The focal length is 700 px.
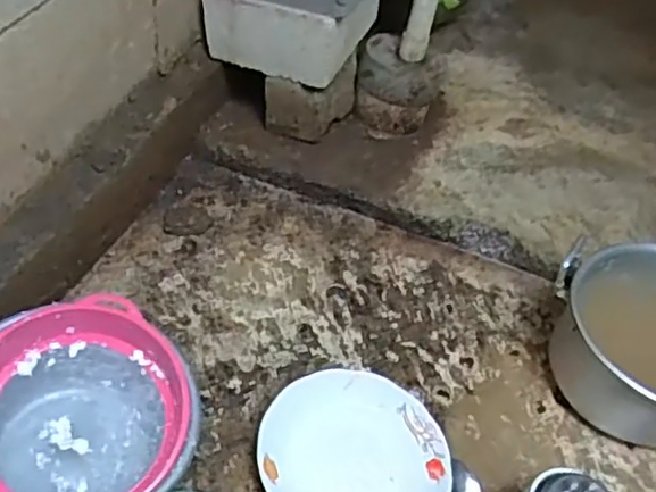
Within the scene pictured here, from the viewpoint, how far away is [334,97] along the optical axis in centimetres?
100.4

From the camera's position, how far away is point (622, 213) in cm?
102.5

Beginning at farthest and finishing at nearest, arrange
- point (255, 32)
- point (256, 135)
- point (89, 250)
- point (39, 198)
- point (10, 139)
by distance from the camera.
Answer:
point (256, 135) > point (255, 32) > point (89, 250) > point (39, 198) > point (10, 139)

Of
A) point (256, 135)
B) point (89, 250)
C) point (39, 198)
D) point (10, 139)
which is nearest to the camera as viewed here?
point (10, 139)

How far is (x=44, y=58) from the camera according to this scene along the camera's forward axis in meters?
0.674

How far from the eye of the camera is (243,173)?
99.2 cm

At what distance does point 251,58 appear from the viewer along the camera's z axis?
935 millimetres

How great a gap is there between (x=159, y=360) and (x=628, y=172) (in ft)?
2.467

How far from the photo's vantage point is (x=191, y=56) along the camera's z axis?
959 mm

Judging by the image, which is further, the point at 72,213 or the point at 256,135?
the point at 256,135

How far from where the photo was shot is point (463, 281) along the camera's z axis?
0.938 meters

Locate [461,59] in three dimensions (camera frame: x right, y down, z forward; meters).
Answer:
(0.217, -0.310, 1.219)

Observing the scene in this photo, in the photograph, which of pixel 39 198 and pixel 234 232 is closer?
pixel 39 198

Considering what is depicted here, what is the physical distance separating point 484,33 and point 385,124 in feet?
1.221

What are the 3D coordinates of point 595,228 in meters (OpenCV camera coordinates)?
(0.356, -0.022, 0.999)

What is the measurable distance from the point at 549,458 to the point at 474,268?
0.262 metres

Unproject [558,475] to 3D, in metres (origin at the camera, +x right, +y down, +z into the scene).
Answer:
(0.209, 0.211, 0.666)

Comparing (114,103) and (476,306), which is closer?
(114,103)

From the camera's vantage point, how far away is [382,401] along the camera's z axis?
77.5cm

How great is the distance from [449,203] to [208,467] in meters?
0.488

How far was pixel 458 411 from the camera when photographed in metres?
0.810

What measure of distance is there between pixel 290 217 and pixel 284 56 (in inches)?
8.34

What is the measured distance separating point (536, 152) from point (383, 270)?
1.117 ft
